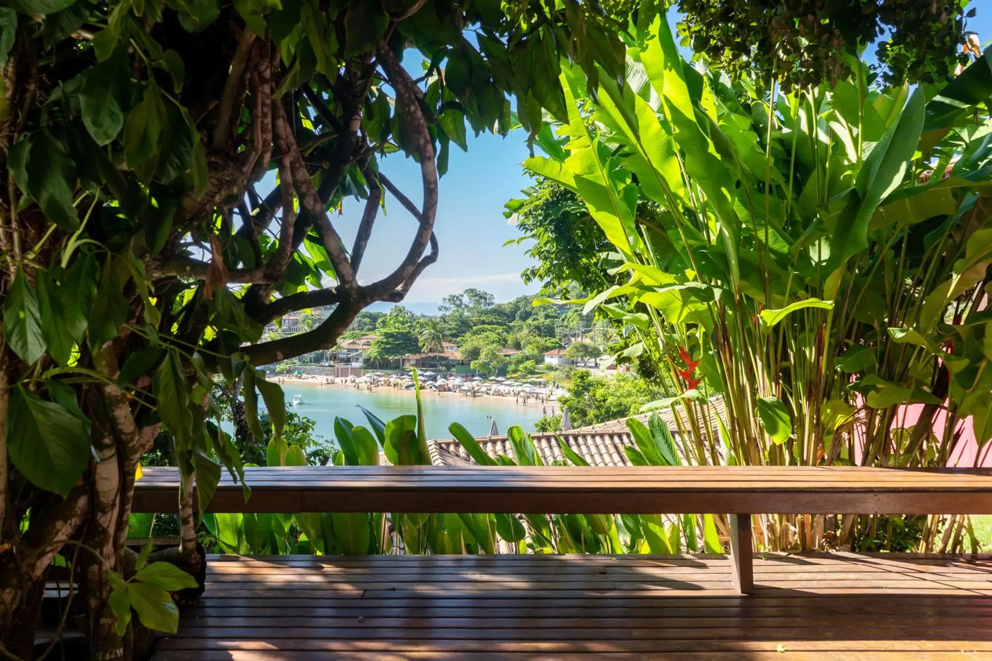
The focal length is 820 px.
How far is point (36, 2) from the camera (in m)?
1.858
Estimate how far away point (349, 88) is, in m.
2.625
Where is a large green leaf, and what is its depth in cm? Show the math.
Pixel: (692, 133)
Opposite edges: (651, 26), (738, 278)
Size in pixels = sqrt((738 - 651)**2 + (278 - 26)**2) = 267 px
Actual size ~ 110.0 cm
Distance from the camera = focal length * actual size / size in pixels = 820 * 110.0 / 267 = 337.8 cm
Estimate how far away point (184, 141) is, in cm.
211.7
